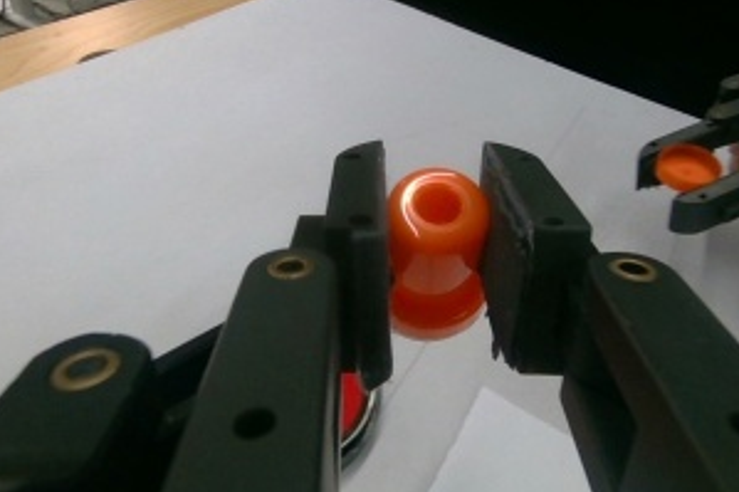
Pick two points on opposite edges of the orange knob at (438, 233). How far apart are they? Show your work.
Real span: about 3.3 cm
Endpoints: (438, 169), (438, 337)
Span in the image = 337 - 169 = 168 px
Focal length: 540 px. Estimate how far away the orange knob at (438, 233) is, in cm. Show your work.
Depth = focal length * real span / span in the image = 540 * 3.3 / 168 = 10.6 cm
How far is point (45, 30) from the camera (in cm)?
40.6
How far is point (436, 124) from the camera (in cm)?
37.5
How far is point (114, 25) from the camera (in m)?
0.428
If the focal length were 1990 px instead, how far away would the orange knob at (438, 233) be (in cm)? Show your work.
Depth = focal length * real span / span in the image = 1990 * 3.3 / 168 = 39.1 cm
